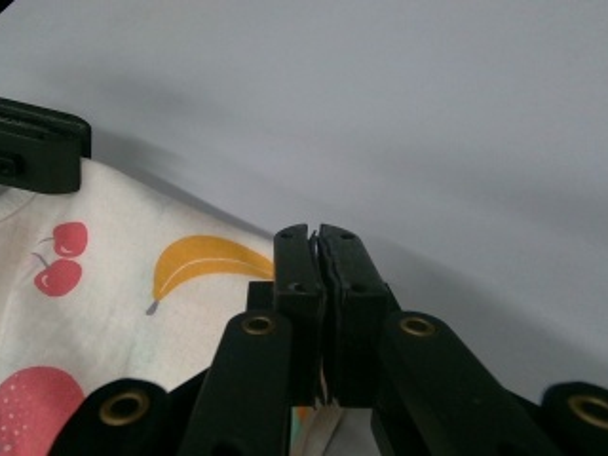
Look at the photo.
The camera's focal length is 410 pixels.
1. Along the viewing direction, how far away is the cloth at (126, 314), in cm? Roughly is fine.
Approximately 12 centimetres.
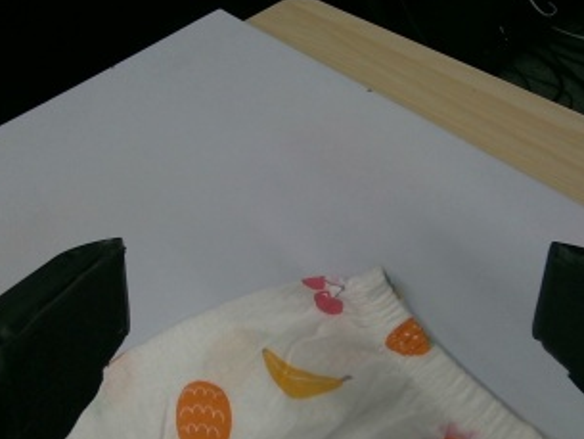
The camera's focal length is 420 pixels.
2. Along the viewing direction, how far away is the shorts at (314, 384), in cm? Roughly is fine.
Approximately 18 centimetres.
